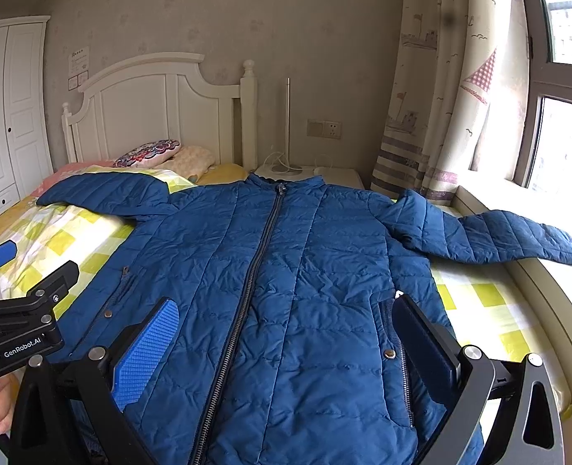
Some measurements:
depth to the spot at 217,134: 124.5 centimetres
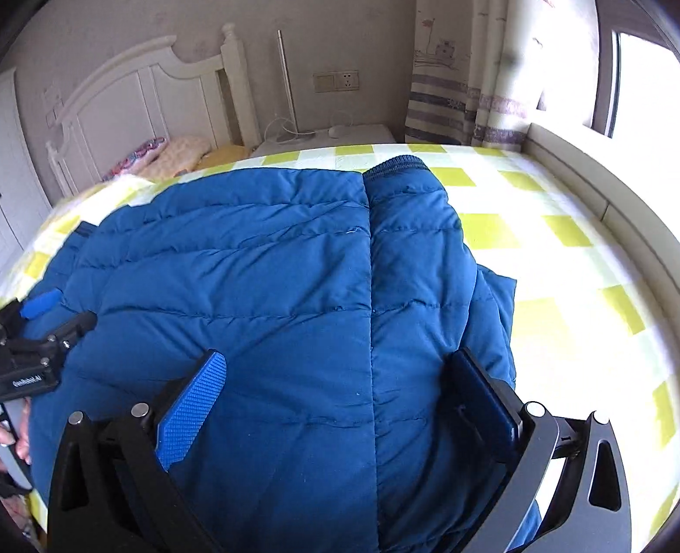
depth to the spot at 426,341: 10.5 centimetres
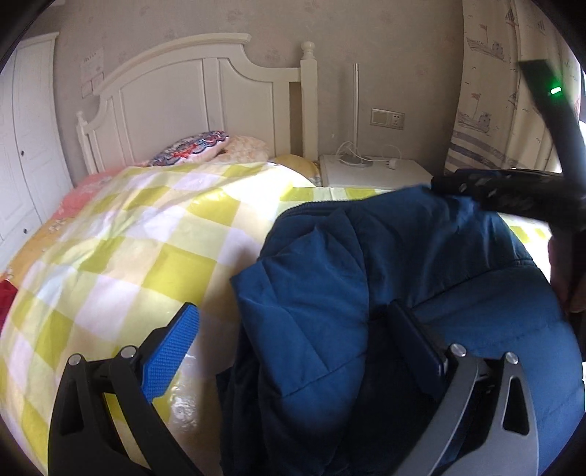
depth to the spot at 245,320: 10.2 centimetres
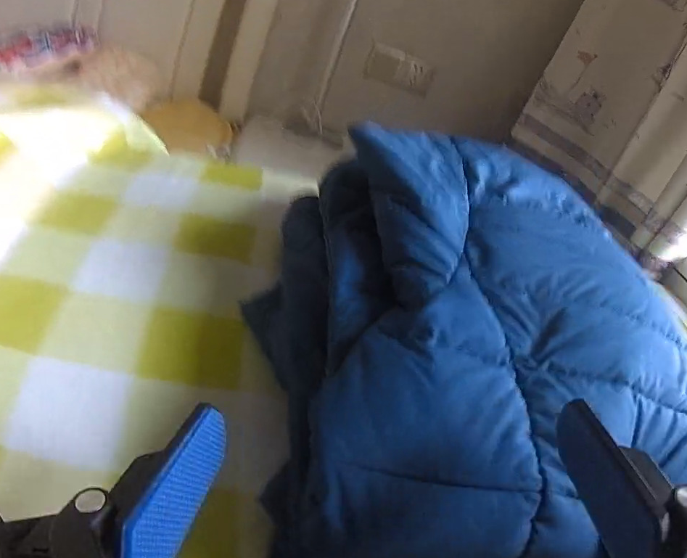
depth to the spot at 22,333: 20.0 centimetres
